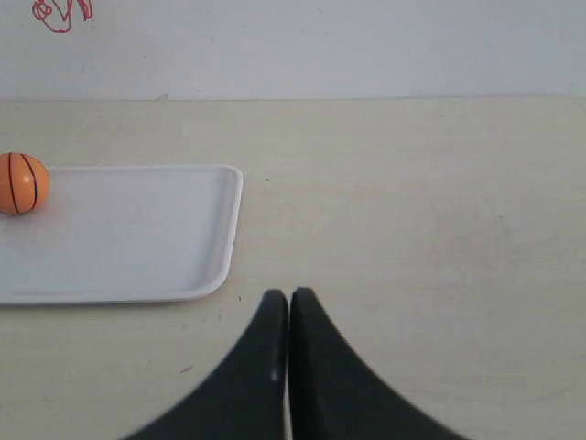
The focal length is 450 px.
Straight-line from the fingertips, is the white tray at (124, 234) at most 0.17 meters away?
[A] No
[B] Yes
A
Compared with the white tray at (124, 234), is the orange ball at (25, 181) on the right or the left in the picture?
[A] left
[B] right
A
